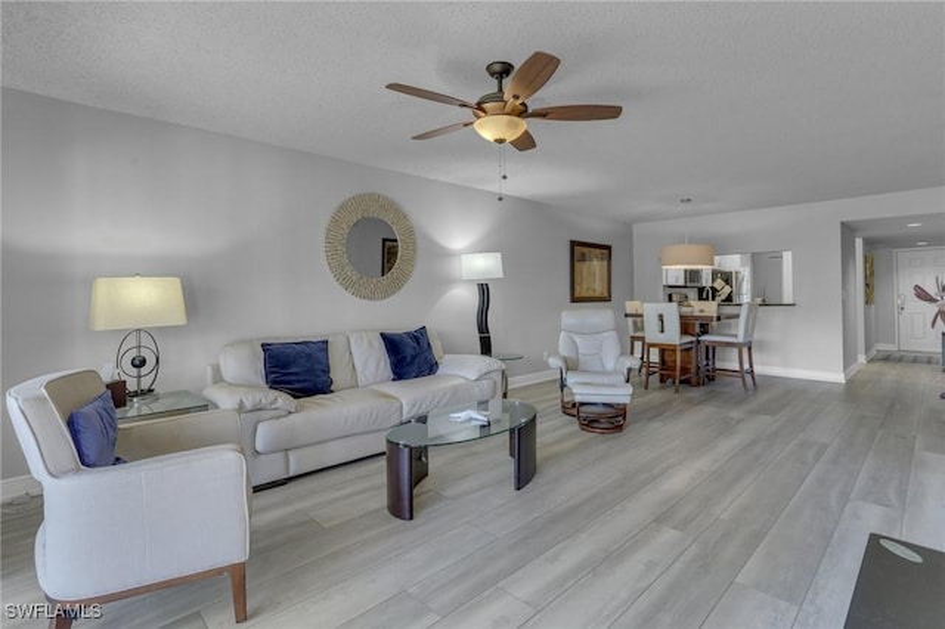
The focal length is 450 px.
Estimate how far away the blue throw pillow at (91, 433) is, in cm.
160.7
